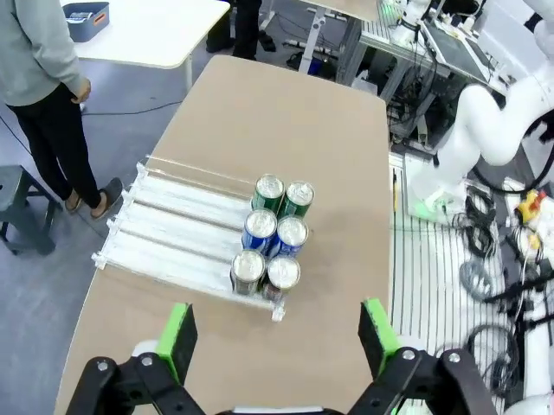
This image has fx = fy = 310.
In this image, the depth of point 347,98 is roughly 93.4 cm.
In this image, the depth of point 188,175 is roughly 68.5 cm.
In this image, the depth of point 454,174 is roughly 82.4 cm.
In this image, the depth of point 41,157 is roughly 108.8 cm.
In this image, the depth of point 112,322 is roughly 49.9 cm.
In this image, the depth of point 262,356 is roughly 52.4 cm.
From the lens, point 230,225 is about 63.5 cm away.
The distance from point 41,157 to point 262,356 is 127.3 cm.
